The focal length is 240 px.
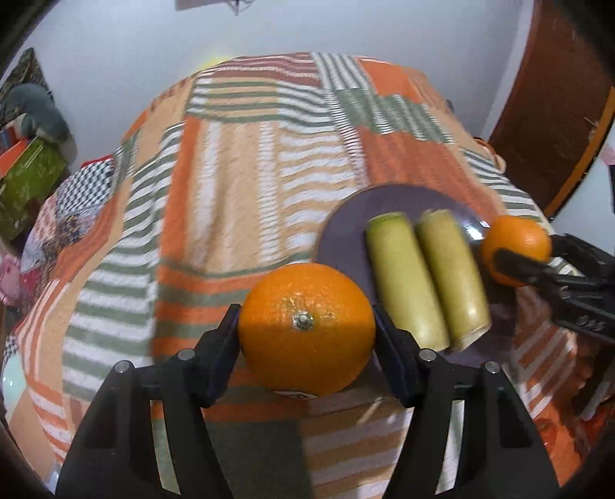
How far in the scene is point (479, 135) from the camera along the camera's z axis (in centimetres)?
156.5

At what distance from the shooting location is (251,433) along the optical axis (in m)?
0.112

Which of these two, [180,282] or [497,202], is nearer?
[180,282]

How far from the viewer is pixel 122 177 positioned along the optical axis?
0.859 feet

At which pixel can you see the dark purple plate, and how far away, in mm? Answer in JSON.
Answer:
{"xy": [345, 235], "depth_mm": 181}

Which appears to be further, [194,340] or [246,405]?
[194,340]

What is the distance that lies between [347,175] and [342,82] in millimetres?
247

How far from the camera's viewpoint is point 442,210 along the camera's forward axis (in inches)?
6.91

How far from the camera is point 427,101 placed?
376 mm

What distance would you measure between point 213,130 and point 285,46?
96.5 centimetres

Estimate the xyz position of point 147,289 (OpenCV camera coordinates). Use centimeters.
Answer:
(-10.6, 2.8, 12.8)

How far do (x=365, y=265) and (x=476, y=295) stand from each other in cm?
9.0

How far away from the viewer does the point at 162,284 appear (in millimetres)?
133

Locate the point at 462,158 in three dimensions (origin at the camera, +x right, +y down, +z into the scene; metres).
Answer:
(0.246, -0.142, 0.297)

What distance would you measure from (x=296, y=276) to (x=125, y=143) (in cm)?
42.1

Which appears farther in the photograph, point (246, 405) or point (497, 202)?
point (497, 202)

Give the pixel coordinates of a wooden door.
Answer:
[546, 114]

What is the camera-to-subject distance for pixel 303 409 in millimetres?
124

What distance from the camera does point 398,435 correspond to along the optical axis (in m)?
0.110
